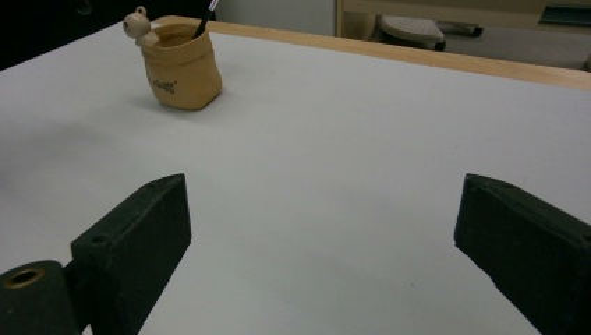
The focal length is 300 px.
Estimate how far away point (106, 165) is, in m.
0.297
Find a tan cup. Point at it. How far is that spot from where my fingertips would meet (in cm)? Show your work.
Where the fingertips would meet: at (318, 184), depth ≈ 11.2 cm
Tan cup: at (179, 59), depth ≈ 31.2 cm
Ahead = object depth - fingertip depth = 31.2 - 11.2 = 20.0 cm
Right of the fingertips ≈ -12.8 cm
Down from the fingertips ≈ -11.8 cm
Total distance = √(ahead² + right² + down²) = √(20.0² + (-12.8)² + (-11.8)²) = 26.5 cm
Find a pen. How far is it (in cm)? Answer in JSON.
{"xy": [200, 27], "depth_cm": 33.2}
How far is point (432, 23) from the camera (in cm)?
174.8
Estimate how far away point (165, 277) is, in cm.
8.1
